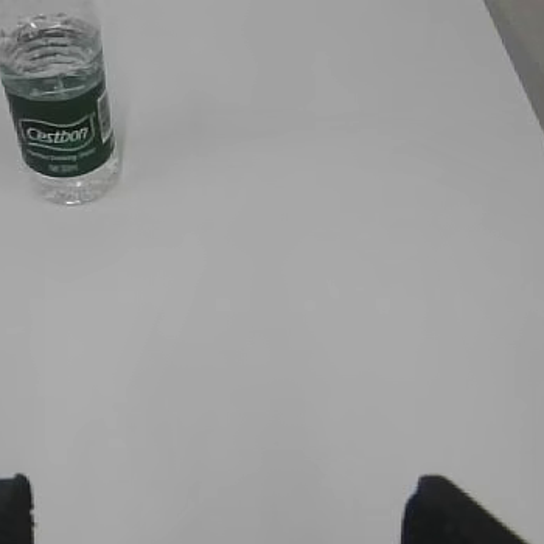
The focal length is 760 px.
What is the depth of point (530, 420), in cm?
37.2
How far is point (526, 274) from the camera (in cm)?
43.0
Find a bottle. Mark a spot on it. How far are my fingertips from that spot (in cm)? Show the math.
Where the fingertips would meet: at (212, 505), depth ≈ 12.1 cm
Bottle: at (58, 106), depth ≈ 40.0 cm
Forward = object depth - fingertip depth = 40.0 - 12.1 = 27.9 cm
Right of the fingertips ≈ -8.3 cm
Down from the fingertips ≈ -15.0 cm
Total distance = √(forward² + right² + down²) = √(27.9² + (-8.3)² + (-15.0)²) = 32.7 cm
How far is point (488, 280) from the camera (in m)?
0.43
